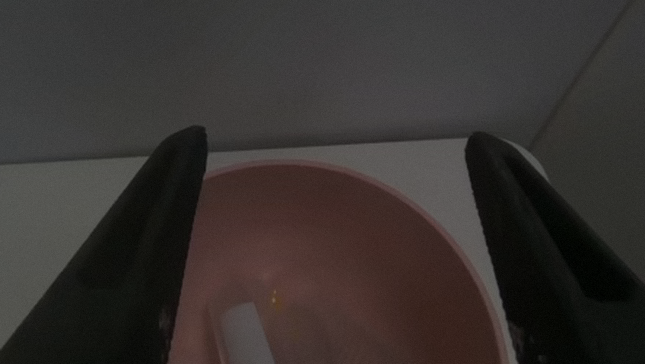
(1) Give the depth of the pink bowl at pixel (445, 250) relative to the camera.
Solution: 182 mm
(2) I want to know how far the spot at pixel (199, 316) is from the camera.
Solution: 212 mm
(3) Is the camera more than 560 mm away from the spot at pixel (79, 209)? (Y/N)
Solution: N
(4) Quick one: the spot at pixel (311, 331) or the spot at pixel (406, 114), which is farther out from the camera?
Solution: the spot at pixel (406, 114)
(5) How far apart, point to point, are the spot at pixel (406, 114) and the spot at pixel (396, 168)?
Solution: 33 mm
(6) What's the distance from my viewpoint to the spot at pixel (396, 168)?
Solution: 292 mm
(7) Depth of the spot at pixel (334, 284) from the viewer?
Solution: 224 mm
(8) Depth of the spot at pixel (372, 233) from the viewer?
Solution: 206 mm
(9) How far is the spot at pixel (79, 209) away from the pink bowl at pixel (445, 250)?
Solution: 201 mm
